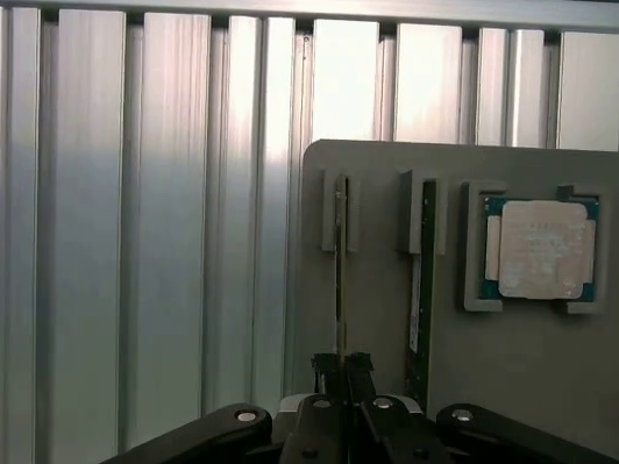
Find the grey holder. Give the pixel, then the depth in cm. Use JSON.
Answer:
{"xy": [531, 392], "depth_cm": 21.3}

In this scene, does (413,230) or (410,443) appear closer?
(410,443)

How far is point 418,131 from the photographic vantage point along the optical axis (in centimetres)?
21.7

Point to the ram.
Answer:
(342, 270)

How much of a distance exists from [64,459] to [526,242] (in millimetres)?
238

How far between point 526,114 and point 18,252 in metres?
0.252

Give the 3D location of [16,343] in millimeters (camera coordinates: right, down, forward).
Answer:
(-140, 53, 219)

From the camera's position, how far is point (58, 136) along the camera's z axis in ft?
0.710

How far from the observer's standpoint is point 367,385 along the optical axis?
0.413 feet

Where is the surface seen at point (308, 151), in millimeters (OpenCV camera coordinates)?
(0, -37, 211)

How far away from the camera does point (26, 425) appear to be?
0.724 ft

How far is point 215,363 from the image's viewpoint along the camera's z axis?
220 millimetres

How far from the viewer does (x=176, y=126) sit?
0.217 metres

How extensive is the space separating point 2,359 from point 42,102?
0.124m

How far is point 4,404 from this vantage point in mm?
220

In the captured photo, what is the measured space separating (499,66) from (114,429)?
254 mm

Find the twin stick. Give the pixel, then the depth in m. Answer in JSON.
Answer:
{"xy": [420, 293], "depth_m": 0.197}

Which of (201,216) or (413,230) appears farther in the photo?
(201,216)

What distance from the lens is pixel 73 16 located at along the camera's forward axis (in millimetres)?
214

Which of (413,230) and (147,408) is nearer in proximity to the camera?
(413,230)

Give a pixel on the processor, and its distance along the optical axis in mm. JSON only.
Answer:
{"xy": [540, 249], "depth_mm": 198}
